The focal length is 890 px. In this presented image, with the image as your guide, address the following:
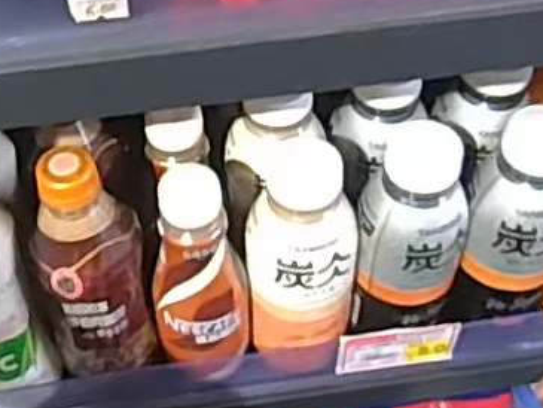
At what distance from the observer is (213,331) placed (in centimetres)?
52.0

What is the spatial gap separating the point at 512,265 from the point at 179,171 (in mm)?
202

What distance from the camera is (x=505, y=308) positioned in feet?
1.827

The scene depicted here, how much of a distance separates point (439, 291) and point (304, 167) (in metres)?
0.126

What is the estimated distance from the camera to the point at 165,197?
46.7 cm

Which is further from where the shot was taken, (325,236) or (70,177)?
(325,236)

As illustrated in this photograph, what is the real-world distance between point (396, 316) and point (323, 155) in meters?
0.128

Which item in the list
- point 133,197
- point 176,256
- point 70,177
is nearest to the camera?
point 70,177

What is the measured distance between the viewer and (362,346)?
21.71 inches

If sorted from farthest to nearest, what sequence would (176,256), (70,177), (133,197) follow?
(133,197), (176,256), (70,177)

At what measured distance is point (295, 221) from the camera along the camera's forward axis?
19.12 inches

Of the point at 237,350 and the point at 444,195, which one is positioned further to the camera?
the point at 237,350

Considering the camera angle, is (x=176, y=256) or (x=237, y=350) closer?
(x=176, y=256)

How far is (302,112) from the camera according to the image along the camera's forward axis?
51.0 cm

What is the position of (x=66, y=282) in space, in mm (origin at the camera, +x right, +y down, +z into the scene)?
(-108, 41, 461)

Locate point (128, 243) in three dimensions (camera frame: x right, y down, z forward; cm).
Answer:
(-7.7, 2.1, 47.2)

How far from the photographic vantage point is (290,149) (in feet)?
1.617

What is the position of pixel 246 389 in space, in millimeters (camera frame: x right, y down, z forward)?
(-16, 118, 561)

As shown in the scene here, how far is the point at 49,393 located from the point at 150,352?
73mm

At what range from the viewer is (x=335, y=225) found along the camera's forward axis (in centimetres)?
49.0

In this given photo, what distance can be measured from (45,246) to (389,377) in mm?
249

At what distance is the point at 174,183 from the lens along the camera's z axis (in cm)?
46.6

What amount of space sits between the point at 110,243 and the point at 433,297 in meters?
0.202
